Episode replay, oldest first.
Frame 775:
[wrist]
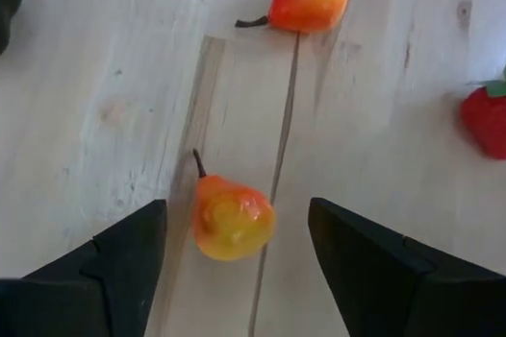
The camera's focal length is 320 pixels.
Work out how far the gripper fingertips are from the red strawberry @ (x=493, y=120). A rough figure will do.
5 inches
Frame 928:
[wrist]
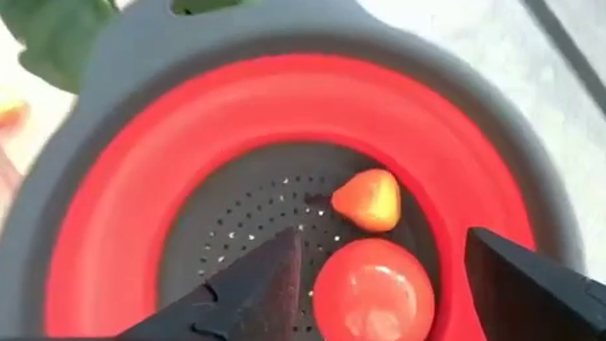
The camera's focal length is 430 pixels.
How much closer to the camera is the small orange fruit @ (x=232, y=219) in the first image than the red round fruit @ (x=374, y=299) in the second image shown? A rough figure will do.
3 inches
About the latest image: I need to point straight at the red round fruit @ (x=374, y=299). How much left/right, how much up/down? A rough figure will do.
left: 0 inches and down: 2 inches
